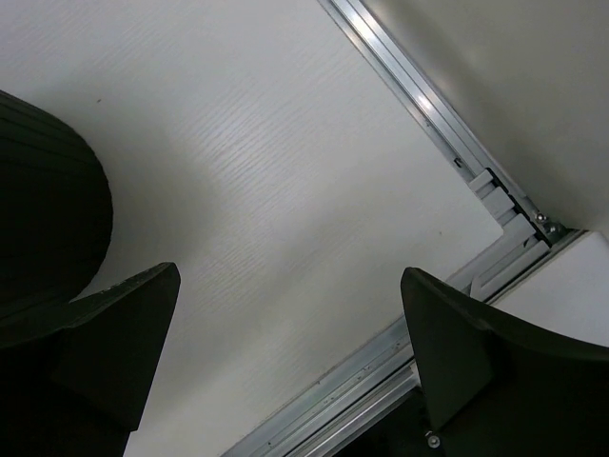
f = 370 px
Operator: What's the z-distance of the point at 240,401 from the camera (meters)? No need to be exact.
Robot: 0.32 meters or so.
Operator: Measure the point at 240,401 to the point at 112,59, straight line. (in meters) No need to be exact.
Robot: Roughly 0.31 meters in a straight line.
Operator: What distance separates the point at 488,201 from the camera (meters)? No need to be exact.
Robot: 0.32 meters or so.
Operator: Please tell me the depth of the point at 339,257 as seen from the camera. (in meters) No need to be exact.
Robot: 0.31 meters.
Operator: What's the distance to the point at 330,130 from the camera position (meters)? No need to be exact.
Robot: It's 0.30 meters away.
